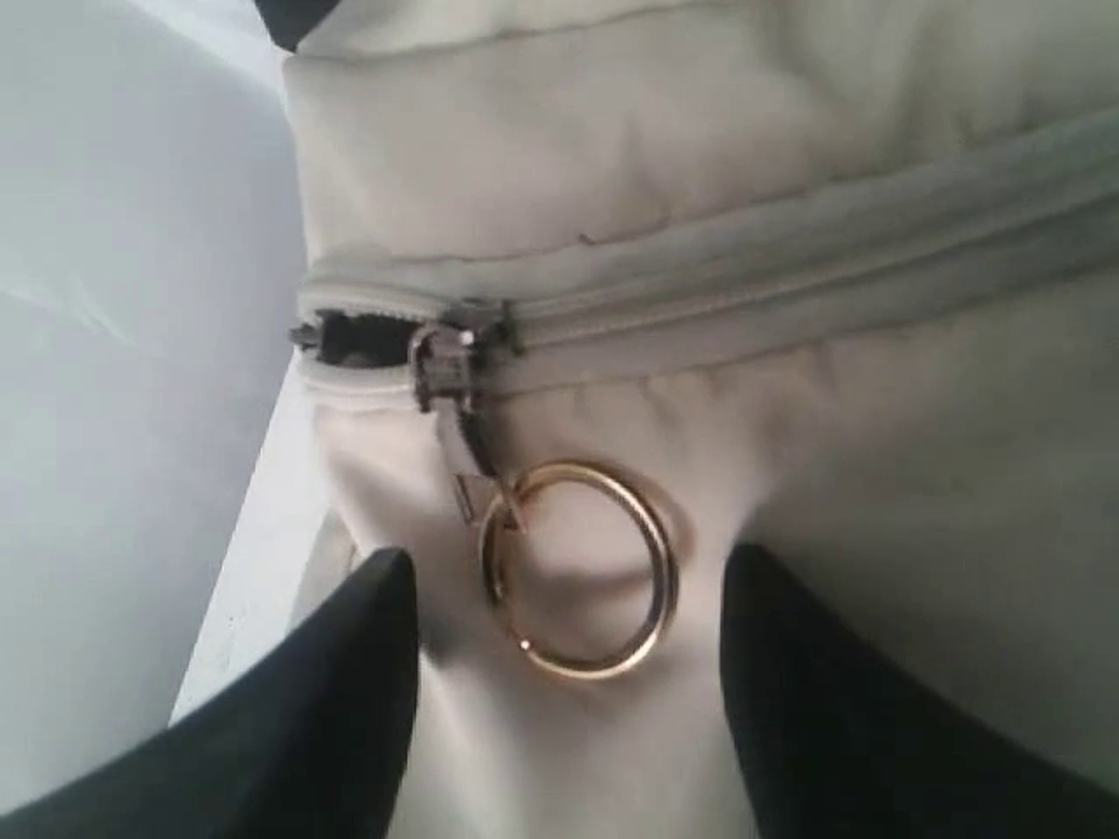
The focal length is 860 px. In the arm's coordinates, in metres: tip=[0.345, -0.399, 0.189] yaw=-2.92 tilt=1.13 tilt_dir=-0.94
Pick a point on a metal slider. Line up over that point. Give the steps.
Metal slider: at (439, 357)
Going straight down, the gripper lands at: (584, 617)
Gap right in the picture: about 0.001 m
Gap up in the picture: about 0.027 m
Picture right, in the arm's axes = (cos(yaw), sin(yaw)) = (cos(-2.92), sin(-2.92)) = (-0.976, -0.220)
Picture up, in the arm's axes = (-sin(yaw), cos(yaw)) = (0.220, -0.976)
Move = gap right * picture right + gap up * picture up = 0.001 * (-0.976, -0.220) + 0.027 * (0.220, -0.976) = (0.005, -0.027) m
New position = tip + move = (0.345, -0.399) + (0.005, -0.027) = (0.350, -0.426) m
Length of the move = sqrt(0.005^2 + (-0.027)^2) = 0.027 m
Lined up before moving (within 0.02 m)? 0.027 >= 0.02, so no
